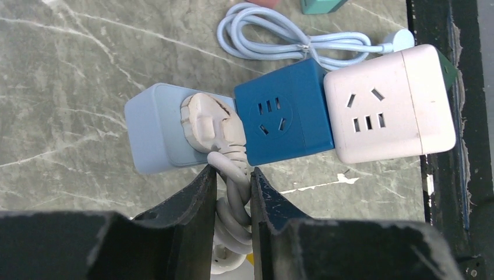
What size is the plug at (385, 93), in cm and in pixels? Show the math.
Actual size ≈ 5.5 cm
Edges: (378, 57), (398, 157)
Size in the image = √((398 - 378)² + (157 - 57)²) = 102 px
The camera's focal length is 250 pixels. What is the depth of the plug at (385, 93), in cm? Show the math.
Depth = focal length × actual size / size in the image = 250 × 5.5 / 102 = 13.5 cm
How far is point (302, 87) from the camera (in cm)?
15.4
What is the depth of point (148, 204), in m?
0.269
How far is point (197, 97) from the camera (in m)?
0.126
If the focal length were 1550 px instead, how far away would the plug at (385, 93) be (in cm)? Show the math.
Depth = focal length × actual size / size in the image = 1550 × 5.5 / 102 = 83.6 cm
